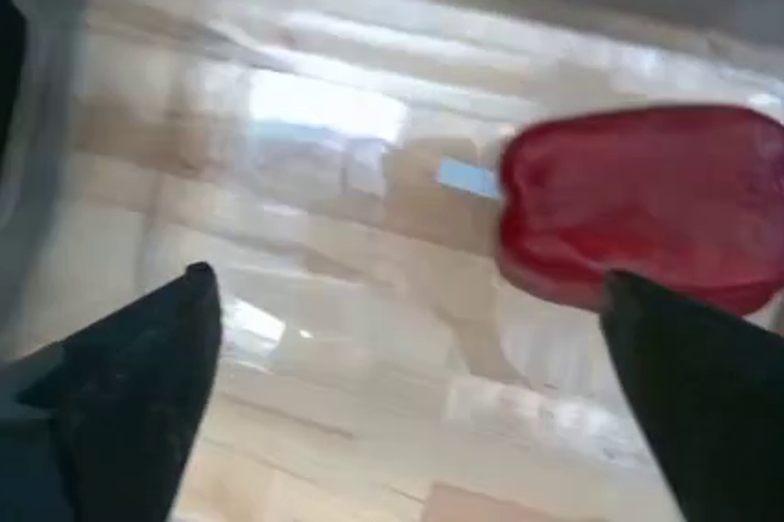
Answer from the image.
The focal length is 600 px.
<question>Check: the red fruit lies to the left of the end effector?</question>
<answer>No</answer>
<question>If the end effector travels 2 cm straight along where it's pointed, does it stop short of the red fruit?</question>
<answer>Yes</answer>
